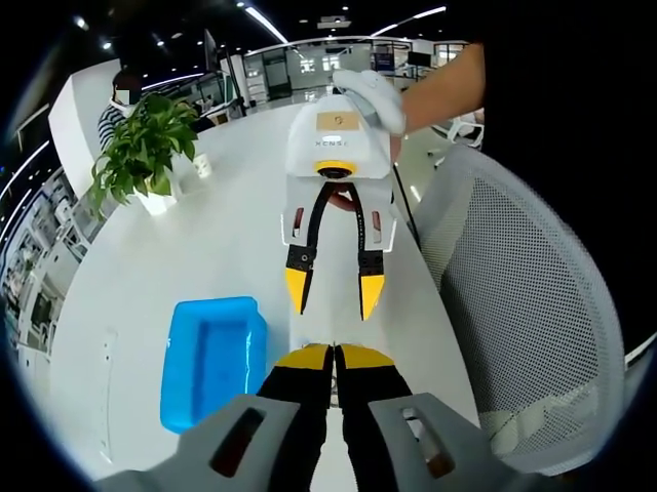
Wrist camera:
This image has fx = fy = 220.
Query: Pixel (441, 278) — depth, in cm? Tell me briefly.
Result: Pixel (441, 278) has a depth from the camera of 29.9 centimeters.
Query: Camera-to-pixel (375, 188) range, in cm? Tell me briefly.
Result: In camera coordinates, pixel (375, 188) has a depth of 17.7 centimeters.
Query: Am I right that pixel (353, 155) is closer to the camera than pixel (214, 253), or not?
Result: Yes
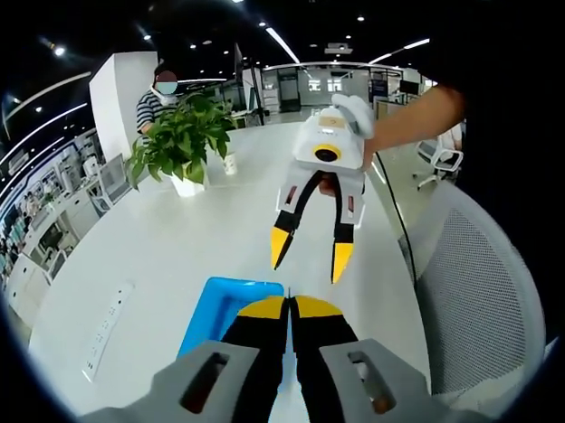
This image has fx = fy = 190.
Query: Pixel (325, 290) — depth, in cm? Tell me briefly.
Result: Pixel (325, 290) has a depth from the camera of 29.0 centimeters.
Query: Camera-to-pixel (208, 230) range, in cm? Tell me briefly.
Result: In camera coordinates, pixel (208, 230) has a depth of 46.2 centimeters.
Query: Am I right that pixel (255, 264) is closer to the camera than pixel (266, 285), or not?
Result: No
